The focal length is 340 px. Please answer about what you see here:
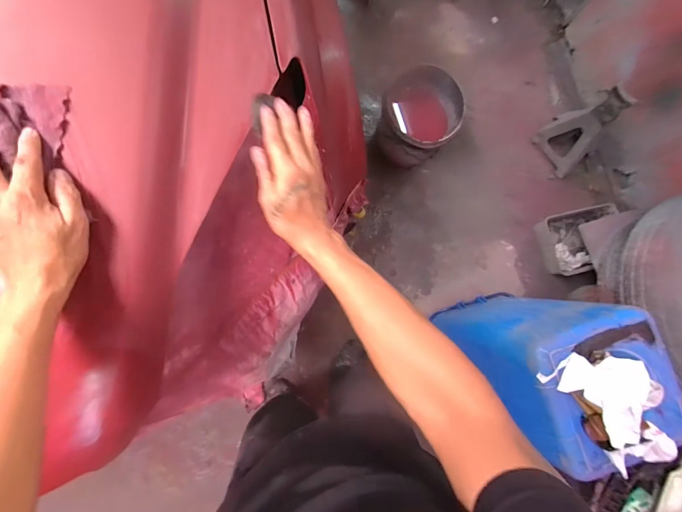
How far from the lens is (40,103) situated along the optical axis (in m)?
0.362

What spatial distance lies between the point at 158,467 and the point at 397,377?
128.6 cm

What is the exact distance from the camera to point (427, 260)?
57.38 inches

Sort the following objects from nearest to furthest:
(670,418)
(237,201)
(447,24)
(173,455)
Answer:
1. (237,201)
2. (670,418)
3. (173,455)
4. (447,24)

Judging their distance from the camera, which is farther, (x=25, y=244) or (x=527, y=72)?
(x=527, y=72)

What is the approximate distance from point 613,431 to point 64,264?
1.034 m

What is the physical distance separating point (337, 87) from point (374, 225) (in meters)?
0.887

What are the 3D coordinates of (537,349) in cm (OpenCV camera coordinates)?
(47.3, 22.4, 80.8)

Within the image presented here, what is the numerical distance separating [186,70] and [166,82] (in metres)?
0.030

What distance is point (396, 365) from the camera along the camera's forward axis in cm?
36.1

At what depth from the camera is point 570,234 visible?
4.791 ft

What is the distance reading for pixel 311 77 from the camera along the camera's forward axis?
1.716 feet

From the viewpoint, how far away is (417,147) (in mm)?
1257

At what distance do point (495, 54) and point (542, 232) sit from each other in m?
1.009

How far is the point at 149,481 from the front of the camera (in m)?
1.216

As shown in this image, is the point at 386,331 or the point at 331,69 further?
the point at 331,69

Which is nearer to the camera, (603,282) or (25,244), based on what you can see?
(25,244)

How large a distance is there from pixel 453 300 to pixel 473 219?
364 mm

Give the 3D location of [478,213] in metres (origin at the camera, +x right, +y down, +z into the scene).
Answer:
(0.592, -0.183, 1.445)

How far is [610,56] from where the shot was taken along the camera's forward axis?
140.8 centimetres

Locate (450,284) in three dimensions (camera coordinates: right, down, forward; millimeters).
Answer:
(458, 118, 1403)

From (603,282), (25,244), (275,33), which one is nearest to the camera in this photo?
(25,244)

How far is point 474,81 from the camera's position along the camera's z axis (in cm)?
153.1
